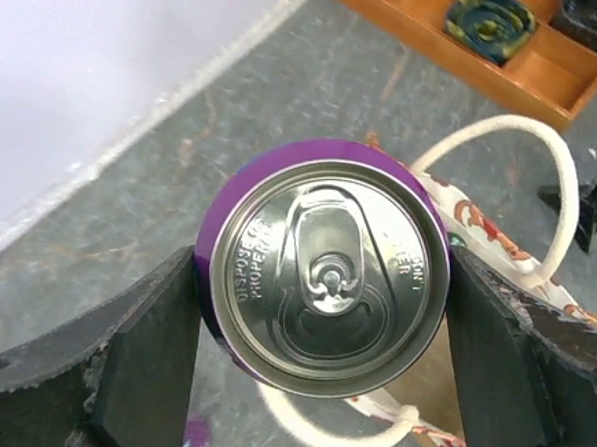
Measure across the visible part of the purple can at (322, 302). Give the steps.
Real size ≈ 5.8 cm
Edges: (322, 139), (322, 396)
Apparent size = 396 - 139 = 257 px
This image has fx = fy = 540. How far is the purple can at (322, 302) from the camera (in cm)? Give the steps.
Distance = focal length · real size / apparent size = 540 · 5.8 / 257 = 12.2 cm
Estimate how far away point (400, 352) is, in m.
0.124
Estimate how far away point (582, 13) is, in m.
0.591
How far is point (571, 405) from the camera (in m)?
0.068
